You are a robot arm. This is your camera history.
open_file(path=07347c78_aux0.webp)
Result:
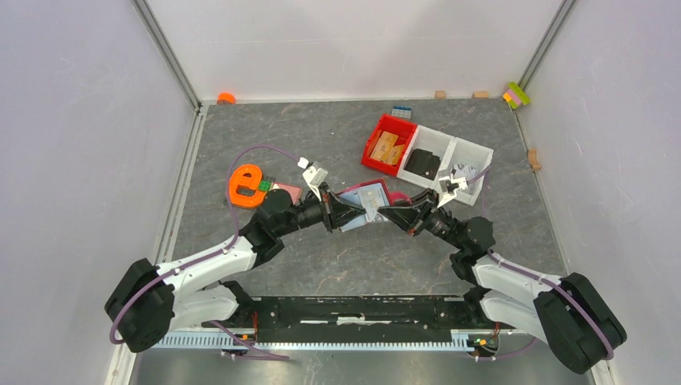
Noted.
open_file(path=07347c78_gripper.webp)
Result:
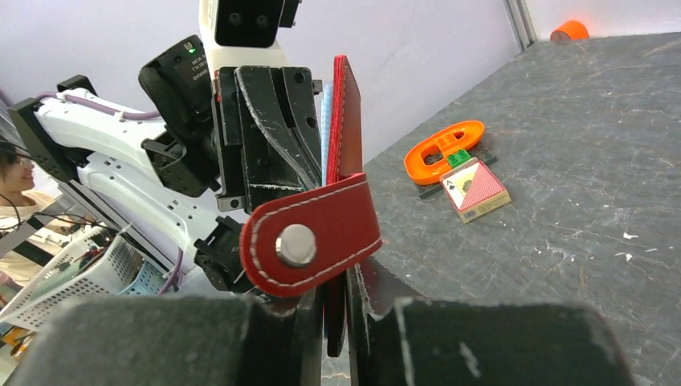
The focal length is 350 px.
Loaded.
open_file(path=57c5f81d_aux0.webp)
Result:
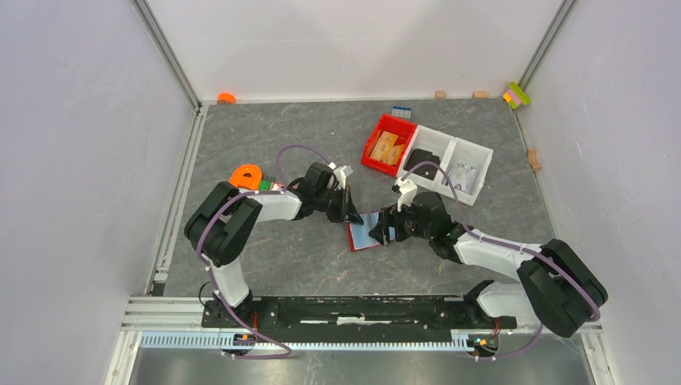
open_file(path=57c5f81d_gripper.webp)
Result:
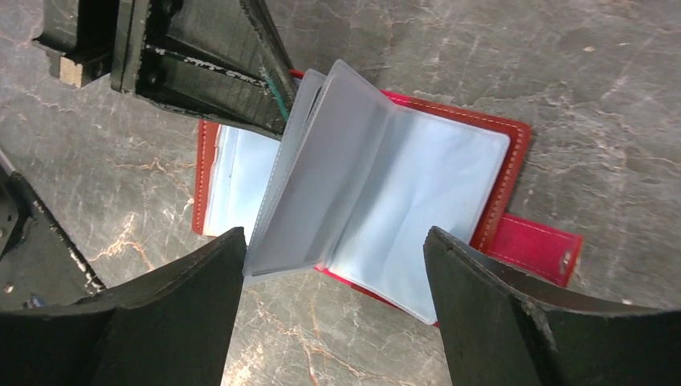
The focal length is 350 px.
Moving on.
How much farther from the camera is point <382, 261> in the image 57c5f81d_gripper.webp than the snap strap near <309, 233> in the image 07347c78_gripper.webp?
3.9 inches
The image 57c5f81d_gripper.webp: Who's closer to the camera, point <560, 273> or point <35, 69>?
point <560, 273>
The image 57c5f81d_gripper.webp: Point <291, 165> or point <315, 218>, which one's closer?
point <291, 165>
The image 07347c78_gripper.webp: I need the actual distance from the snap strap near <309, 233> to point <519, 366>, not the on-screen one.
2.2 inches
